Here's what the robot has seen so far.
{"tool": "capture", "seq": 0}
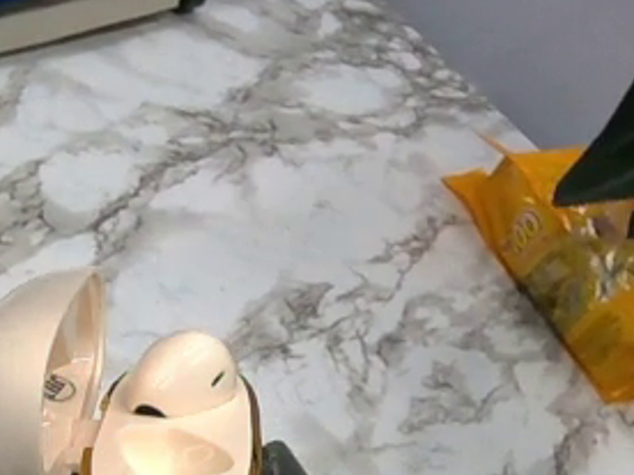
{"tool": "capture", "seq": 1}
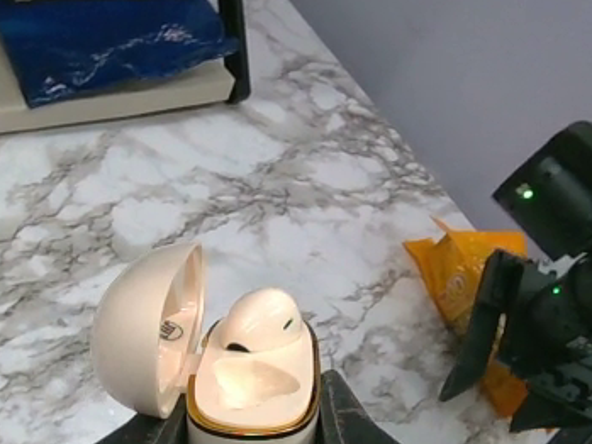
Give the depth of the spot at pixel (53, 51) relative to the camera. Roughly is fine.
51 cm.
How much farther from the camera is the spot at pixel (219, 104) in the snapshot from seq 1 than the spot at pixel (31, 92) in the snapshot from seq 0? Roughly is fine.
13 cm.
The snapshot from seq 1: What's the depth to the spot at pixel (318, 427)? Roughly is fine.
11 cm.
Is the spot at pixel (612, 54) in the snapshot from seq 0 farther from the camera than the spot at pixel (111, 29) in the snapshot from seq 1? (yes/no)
Yes.
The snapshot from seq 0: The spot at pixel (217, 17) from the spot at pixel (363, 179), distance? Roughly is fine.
17 cm.
